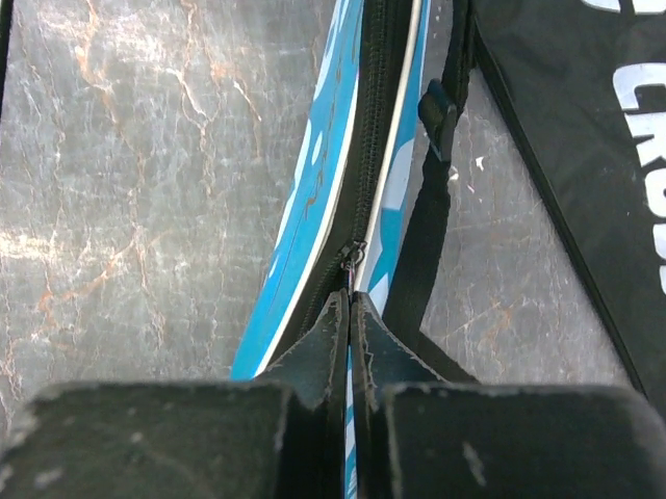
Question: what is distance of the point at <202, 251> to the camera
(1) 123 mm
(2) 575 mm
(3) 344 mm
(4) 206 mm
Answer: 3

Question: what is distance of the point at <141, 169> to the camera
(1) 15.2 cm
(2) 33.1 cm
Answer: 2

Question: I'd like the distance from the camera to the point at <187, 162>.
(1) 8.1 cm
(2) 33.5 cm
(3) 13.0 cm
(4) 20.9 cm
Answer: 2

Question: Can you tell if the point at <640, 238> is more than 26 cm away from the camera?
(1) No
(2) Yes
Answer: 2

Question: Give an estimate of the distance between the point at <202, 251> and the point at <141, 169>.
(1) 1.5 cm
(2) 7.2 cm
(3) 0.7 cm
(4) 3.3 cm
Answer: 2

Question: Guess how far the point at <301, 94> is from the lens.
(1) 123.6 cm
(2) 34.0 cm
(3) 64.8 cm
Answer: 2

